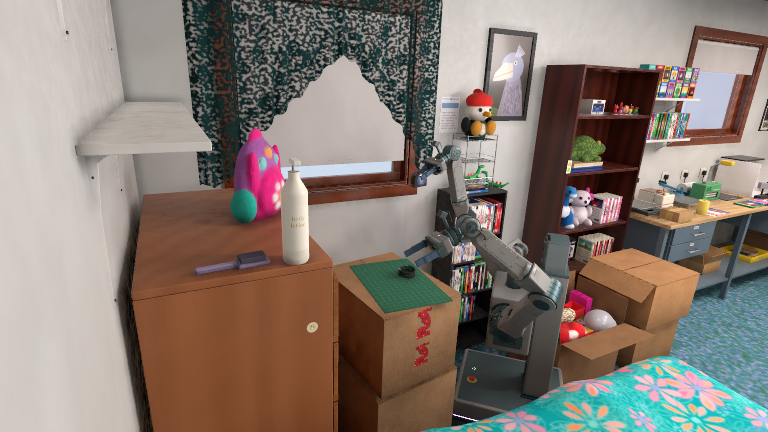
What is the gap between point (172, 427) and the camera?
3.497ft

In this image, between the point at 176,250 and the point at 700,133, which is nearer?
the point at 176,250

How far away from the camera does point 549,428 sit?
128.2 centimetres

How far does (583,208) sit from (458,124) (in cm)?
113.2

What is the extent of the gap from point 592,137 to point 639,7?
3.007ft

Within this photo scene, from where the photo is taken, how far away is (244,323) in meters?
1.073

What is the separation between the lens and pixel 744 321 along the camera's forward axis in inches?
129.67

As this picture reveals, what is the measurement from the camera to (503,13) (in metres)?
2.432

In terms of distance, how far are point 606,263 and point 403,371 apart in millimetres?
1701

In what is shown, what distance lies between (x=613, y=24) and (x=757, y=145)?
8.586ft

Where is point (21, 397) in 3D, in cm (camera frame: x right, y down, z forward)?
(-31.4, 15.7, 36.7)

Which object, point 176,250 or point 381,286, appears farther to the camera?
point 381,286

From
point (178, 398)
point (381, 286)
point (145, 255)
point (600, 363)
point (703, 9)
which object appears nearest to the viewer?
point (178, 398)

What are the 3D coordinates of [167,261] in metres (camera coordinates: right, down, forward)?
(-0.558, 0.117, 1.091)

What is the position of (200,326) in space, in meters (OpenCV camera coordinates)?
(-0.444, 0.267, 1.024)

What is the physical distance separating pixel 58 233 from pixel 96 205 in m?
0.299

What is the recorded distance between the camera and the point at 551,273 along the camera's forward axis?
1.828 m

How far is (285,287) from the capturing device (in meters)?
1.096

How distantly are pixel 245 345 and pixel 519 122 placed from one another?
88.35 inches

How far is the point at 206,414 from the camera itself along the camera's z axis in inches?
43.24

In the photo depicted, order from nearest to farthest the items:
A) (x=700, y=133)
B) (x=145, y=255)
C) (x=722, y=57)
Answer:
1. (x=145, y=255)
2. (x=722, y=57)
3. (x=700, y=133)

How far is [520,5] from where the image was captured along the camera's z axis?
97.18 inches

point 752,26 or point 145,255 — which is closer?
point 145,255
